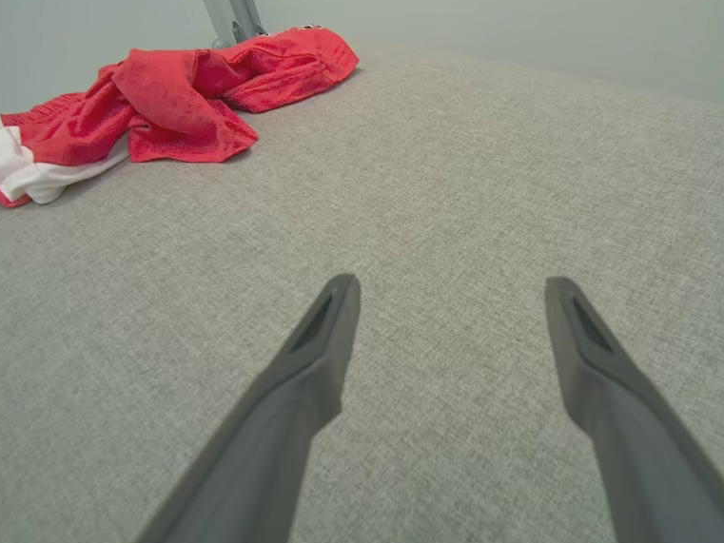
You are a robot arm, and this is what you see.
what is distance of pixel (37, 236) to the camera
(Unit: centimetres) About 30.0 cm.
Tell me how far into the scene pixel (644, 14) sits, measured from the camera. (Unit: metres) It's about 0.495 m away.
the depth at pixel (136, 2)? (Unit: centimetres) It's about 86.9 cm away.
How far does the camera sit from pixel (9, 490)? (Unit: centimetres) That's 18.6 cm.
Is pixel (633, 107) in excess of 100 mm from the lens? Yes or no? yes
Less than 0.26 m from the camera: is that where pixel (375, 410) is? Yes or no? yes
